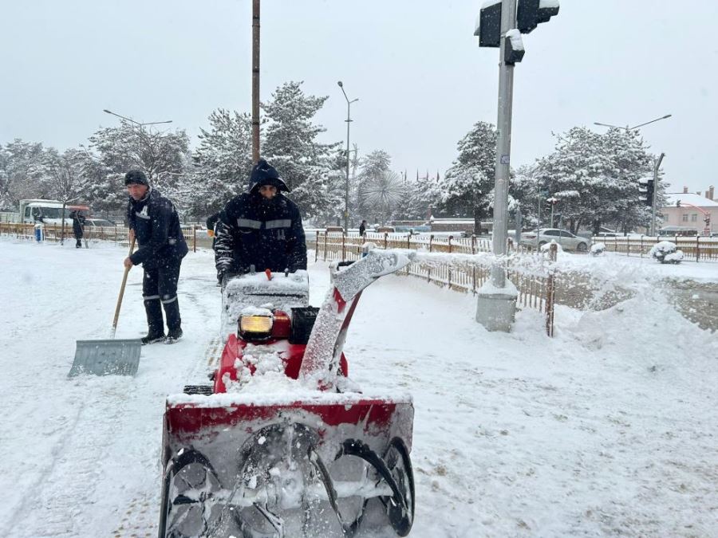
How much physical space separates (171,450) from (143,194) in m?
4.06

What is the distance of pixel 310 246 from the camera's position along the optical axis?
28438 mm

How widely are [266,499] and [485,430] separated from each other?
2287 mm

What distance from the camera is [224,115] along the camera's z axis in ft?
117

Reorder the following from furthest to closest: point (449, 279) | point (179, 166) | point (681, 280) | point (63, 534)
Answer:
point (179, 166) > point (681, 280) > point (449, 279) > point (63, 534)

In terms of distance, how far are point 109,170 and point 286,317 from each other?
5132 cm

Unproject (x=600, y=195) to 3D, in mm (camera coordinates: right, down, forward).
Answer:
(21136, -6428, 43812)

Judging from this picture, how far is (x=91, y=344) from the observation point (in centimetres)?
473

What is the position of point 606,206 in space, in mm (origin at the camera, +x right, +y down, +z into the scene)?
(21587, -5423, 43594)

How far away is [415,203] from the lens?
7662cm

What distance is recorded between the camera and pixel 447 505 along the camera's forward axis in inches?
110

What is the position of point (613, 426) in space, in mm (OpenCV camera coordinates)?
(2048, 1267, 4031)

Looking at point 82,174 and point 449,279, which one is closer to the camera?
point 449,279

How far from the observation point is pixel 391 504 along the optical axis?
223 cm

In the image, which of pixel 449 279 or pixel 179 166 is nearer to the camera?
pixel 449 279

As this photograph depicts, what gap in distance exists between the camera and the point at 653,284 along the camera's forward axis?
5.96 m

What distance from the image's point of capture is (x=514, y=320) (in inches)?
277

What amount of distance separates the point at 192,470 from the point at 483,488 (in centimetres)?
174

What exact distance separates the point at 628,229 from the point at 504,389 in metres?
49.7

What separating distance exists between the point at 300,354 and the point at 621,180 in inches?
1880

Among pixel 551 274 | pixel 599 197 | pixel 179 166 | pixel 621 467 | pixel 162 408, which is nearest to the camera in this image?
pixel 621 467

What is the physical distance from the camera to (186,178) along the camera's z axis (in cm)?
4197

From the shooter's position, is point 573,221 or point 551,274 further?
point 573,221
